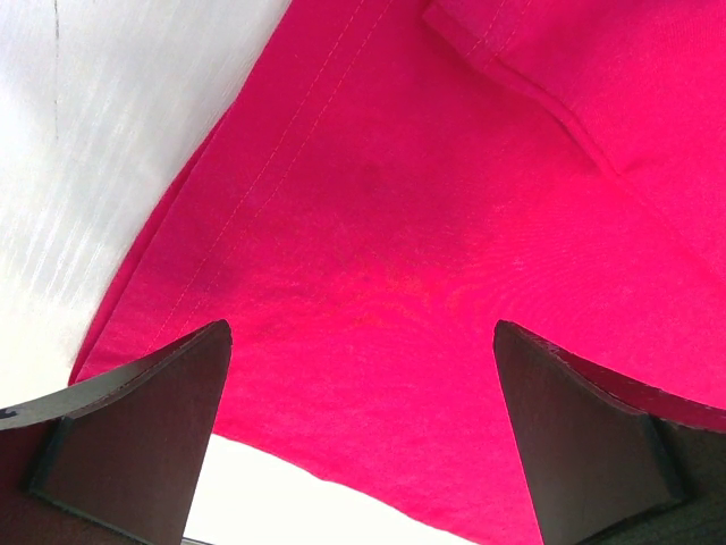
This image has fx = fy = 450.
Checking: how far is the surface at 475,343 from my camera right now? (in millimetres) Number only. 188
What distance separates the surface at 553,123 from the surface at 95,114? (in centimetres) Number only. 13.6
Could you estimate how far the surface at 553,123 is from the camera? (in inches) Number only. 5.4
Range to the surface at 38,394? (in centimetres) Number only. 18.1
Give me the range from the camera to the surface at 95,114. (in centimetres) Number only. 12.5
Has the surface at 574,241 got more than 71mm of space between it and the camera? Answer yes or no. yes
